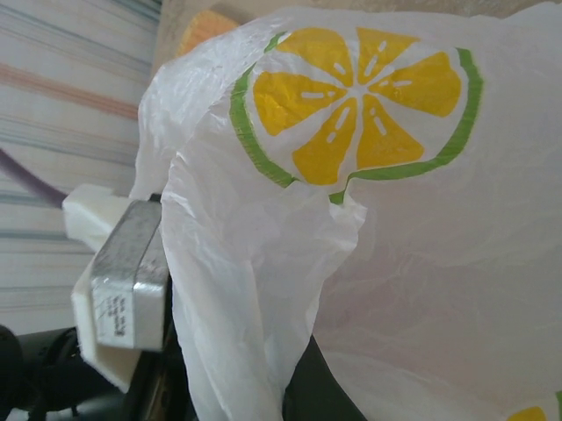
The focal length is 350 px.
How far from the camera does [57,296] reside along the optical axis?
73.3 centimetres

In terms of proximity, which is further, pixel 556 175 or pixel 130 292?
pixel 556 175

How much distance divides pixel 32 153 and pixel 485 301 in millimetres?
780

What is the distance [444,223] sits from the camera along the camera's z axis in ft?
0.81

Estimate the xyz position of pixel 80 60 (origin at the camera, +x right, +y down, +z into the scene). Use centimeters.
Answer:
(-40.7, -30.4, 70.2)

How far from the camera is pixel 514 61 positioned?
229 millimetres

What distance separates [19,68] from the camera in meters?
0.64

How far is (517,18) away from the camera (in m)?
0.24

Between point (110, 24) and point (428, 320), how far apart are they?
2.684 ft

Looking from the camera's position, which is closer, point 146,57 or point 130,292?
point 130,292

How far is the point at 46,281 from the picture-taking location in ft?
2.35

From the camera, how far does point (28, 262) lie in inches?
27.17

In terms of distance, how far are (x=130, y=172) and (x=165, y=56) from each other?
273mm

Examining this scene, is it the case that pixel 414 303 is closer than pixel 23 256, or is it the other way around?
pixel 414 303

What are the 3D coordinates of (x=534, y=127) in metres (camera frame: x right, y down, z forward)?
(0.165, -0.052, 0.222)

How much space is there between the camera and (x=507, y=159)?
229 millimetres

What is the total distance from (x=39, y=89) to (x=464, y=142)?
754 mm
